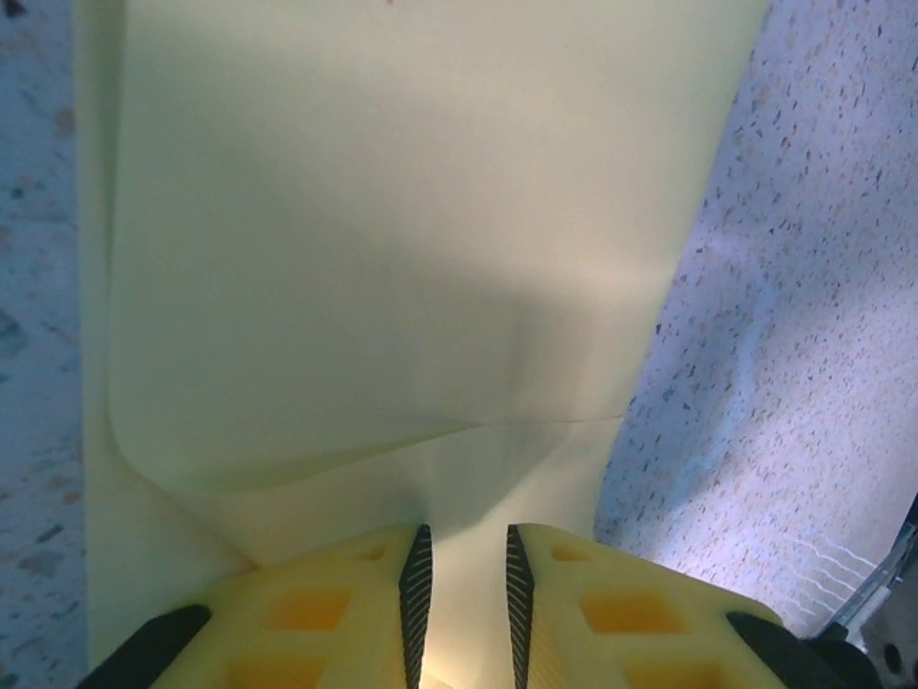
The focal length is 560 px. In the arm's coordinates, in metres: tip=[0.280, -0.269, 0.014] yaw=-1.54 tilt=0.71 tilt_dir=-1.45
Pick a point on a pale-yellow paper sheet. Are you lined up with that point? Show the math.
Pale-yellow paper sheet: at (383, 228)
Spot straight below the gripper: (447, 532)
Offset right in the image ≈ -0.009 m
Offset up in the image ≈ 0.054 m
Image right, in the arm's axes = (cos(yaw), sin(yaw)) = (cos(-1.54), sin(-1.54)) = (0.031, -1.000)
Image up, in the arm's axes = (-sin(yaw), cos(yaw)) = (1.000, 0.031)
Move = offset right · image right + offset up · image up = -0.009 · (0.031, -1.000) + 0.054 · (1.000, 0.031) = (0.054, 0.011) m
New position = tip + move = (0.280, -0.269) + (0.054, 0.011) = (0.334, -0.258) m
Distance to move = √(0.054² + 0.011²) = 0.055 m
Lined up (within 0.02 m)? 0.055 ≥ 0.02, so no
